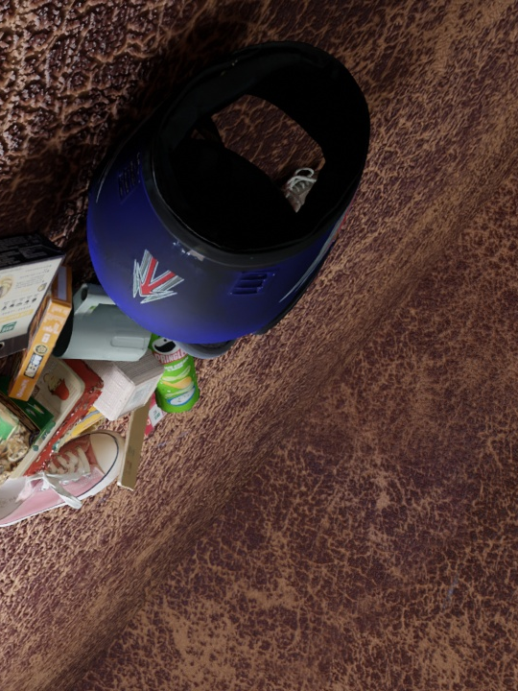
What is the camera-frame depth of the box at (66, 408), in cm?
115.0
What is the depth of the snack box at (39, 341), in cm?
100.2
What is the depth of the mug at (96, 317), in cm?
102.6
